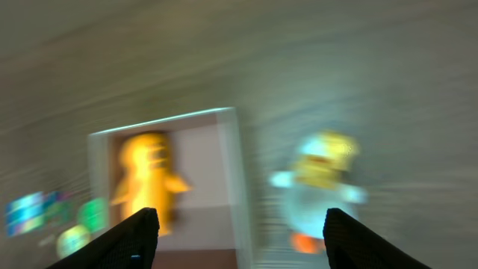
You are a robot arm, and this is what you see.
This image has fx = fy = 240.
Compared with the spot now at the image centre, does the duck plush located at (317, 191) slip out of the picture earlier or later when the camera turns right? Later
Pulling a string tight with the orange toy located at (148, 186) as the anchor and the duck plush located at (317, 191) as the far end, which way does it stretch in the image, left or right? Right
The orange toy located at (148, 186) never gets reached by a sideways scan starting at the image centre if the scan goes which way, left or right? Right
